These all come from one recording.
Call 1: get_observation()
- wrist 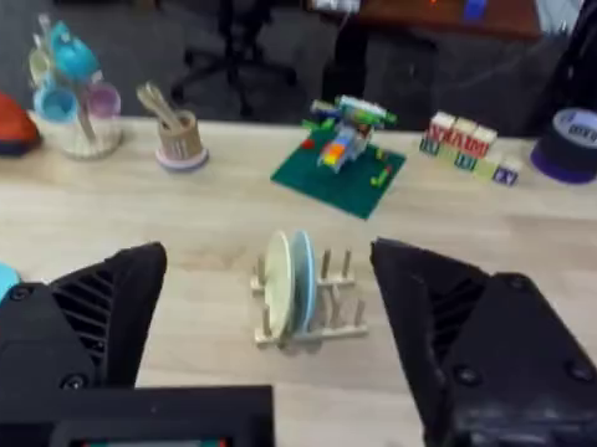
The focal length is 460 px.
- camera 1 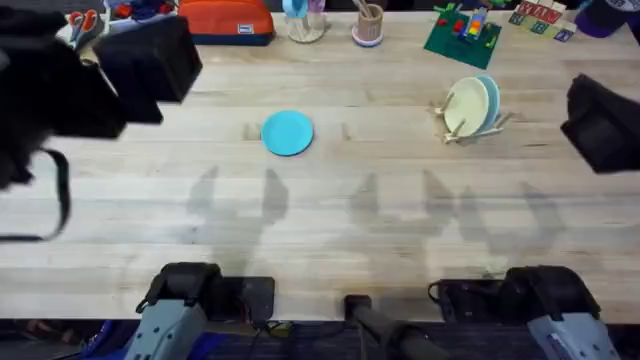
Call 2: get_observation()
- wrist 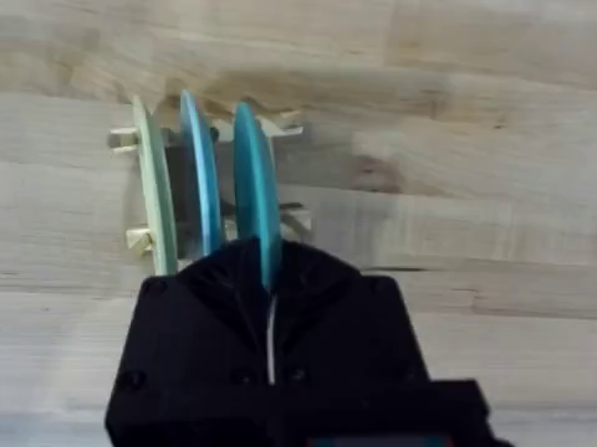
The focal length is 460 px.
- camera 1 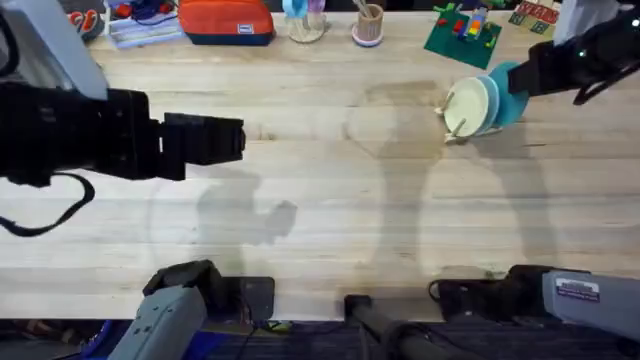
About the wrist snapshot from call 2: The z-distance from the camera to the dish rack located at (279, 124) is 30 cm.
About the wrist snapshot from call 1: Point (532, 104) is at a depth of 246 cm.
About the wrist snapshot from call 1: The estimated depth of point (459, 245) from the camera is 62 cm.
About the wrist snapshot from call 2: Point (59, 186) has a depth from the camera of 30 cm.
